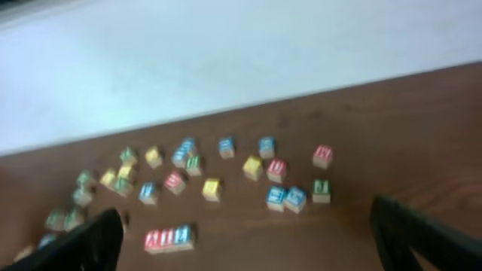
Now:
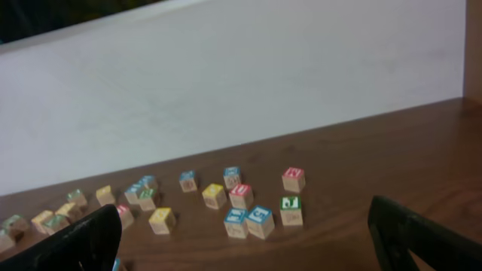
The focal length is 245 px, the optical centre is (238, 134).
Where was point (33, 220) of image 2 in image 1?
[101, 182]
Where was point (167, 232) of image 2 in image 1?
[217, 200]
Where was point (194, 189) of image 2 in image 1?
[232, 156]
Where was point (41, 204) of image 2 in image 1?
[98, 158]
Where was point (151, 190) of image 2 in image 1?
[196, 159]
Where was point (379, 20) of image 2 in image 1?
out of view
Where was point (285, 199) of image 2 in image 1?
[316, 183]
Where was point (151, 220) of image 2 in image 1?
[203, 193]
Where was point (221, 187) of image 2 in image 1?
[258, 163]
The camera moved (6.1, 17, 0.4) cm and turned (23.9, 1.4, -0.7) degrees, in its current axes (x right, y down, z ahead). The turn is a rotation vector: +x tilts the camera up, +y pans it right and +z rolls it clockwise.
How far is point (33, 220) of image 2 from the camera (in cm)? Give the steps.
Match in image 1: (101, 182)
Lens distortion: small
Corrected for the turn = (101, 182) rotated by (-23.9, -1.4, 0.7) degrees = (63, 305)
Parallax in y = 305 - 220 = 85 px
Pixels from centre = 305 - 134 = 171 px
Depth = (focal length × move down - pixels from centre × move ahead) / parallax = (245 × 17 - 171 × 0.4) / 85 = (4165 - 68.4) / 85 = 4096.6 / 85 = 48.2 cm
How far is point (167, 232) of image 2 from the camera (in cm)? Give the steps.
Match in image 1: (217, 200)
Lens distortion: small
Corrected for the turn = (217, 200) rotated by (-23.9, -1.4, 0.7) degrees = (203, 332)
Parallax in y = 332 - 232 = 100 px
Pixels from centre = 332 - 134 = 198 px
Depth = (focal length × move down - pixels from centre × move ahead) / parallax = (245 × 17 - 198 × 0.4) / 100 = (4165 - 79.2) / 100 = 4085.8 / 100 = 40.9 cm
